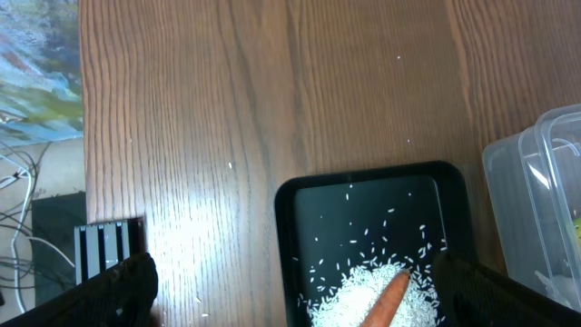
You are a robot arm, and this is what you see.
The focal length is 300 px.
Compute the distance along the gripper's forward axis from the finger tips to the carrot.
124 mm.
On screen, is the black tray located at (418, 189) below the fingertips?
No.
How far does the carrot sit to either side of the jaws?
Right 89 mm.
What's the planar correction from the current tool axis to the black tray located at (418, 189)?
Right 138 mm and down 94 mm.
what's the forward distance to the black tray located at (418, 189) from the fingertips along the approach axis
206 mm.
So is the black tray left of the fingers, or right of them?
Right.
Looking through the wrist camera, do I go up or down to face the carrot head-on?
Down.
